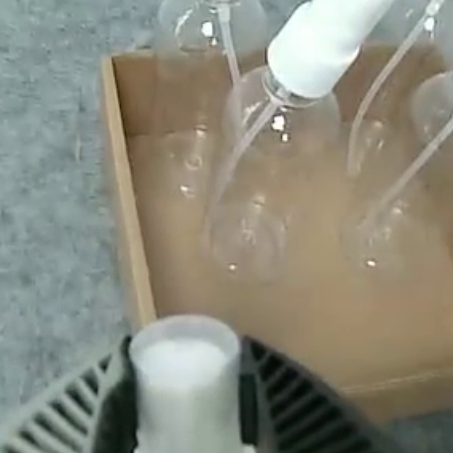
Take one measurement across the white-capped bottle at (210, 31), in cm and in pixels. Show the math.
Physical span ~ 4.1 cm
Edge pixels: (155, 31), (268, 31)
Apparent span = 268 - 155 = 113 px
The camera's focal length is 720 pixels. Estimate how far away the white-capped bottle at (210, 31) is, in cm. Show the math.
Depth = focal length * physical span / apparent span = 720 * 4.1 / 113 = 26.1 cm
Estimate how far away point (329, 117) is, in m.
0.240
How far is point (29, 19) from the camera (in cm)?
37.1
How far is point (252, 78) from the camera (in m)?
0.231
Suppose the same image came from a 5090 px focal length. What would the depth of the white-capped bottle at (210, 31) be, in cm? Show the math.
Depth = focal length * physical span / apparent span = 5090 * 4.1 / 113 = 184.7 cm
